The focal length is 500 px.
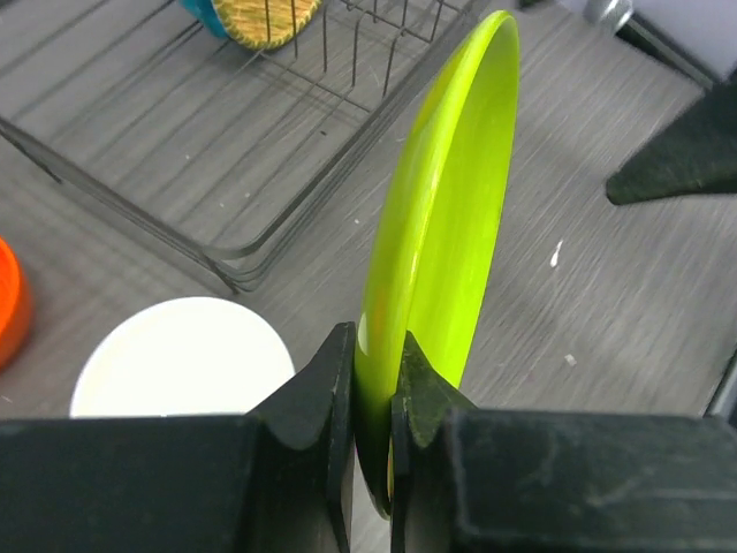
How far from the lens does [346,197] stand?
0.413m

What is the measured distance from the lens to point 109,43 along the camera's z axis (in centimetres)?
46.8

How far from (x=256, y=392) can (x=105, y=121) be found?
29.5cm

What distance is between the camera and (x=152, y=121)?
1.409ft

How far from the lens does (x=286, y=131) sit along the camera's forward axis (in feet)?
1.431

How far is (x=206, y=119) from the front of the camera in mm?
435

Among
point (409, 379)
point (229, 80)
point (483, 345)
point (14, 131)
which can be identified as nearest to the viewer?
point (409, 379)

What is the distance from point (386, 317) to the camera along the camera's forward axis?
9.7cm

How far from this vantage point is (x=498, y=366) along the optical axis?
358 millimetres

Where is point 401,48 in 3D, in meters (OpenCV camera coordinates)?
(0.033, -0.228, 0.496)

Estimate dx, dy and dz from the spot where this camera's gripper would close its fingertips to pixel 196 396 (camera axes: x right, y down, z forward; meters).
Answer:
(-0.095, 0.048, 0.127)

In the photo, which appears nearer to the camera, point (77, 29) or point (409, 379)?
point (409, 379)

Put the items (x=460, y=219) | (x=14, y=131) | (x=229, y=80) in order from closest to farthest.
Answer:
(x=460, y=219)
(x=14, y=131)
(x=229, y=80)

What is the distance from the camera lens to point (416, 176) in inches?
3.84

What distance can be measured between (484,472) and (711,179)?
19.3 centimetres

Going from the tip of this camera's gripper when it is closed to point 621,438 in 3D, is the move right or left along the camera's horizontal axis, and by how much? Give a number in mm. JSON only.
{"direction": "right", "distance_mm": 17}

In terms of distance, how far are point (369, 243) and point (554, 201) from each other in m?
0.169

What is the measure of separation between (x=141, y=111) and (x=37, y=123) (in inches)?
3.29

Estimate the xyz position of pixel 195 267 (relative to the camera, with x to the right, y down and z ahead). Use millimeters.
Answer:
(-129, -6, 374)

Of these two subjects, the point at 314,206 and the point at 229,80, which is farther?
the point at 229,80

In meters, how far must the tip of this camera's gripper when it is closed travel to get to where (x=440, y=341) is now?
0.056

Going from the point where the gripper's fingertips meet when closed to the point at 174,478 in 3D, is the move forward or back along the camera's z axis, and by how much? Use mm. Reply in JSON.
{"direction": "back", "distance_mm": 117}

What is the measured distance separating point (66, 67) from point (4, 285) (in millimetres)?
236

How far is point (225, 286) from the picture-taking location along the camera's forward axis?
1.214ft

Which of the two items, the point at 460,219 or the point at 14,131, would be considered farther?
the point at 14,131

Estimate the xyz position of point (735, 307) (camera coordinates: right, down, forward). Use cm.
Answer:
(29.9, 2.5, 39.5)

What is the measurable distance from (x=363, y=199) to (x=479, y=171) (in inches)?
8.78
